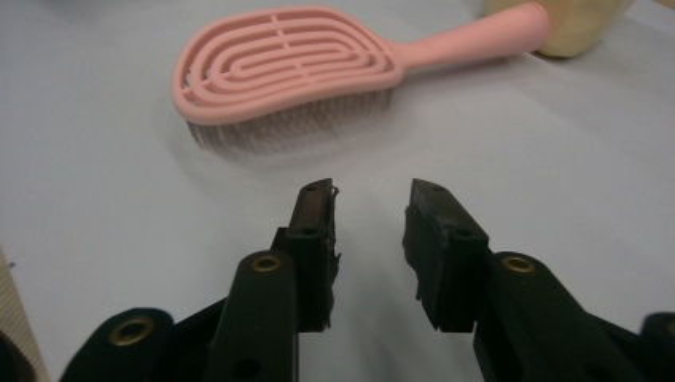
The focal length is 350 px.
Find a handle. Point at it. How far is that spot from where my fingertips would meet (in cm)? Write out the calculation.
Where the fingertips would meet: pixel (364, 210), depth ≈ 11.2 cm
Handle: pixel (510, 34), depth ≈ 21.2 cm
Forward = object depth - fingertip depth = 21.2 - 11.2 = 10.0 cm
Right of the fingertips ≈ 9.8 cm
Down from the fingertips ≈ -10.3 cm
Straight-line distance = √(forward² + right² + down²) = √(10.0² + 9.8² + (-10.3)²) = 17.4 cm
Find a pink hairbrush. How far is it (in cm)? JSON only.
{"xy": [277, 59], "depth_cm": 17.1}
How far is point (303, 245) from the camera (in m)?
0.075
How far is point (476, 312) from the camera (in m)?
0.076
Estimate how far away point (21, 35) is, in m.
0.216
